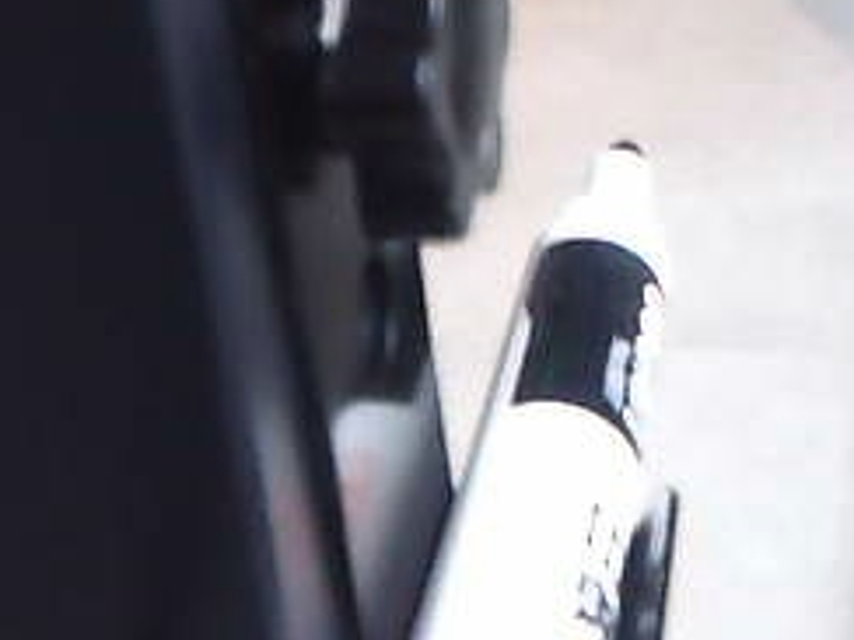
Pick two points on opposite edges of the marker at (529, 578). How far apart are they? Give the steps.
Actual size ≈ 1.7 cm
Edges: (442, 552), (660, 618)
Size in the image = √((660 - 442)² + (618 - 552)²) = 228 px
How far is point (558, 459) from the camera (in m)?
0.12
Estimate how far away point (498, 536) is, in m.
0.12
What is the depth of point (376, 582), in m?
0.11
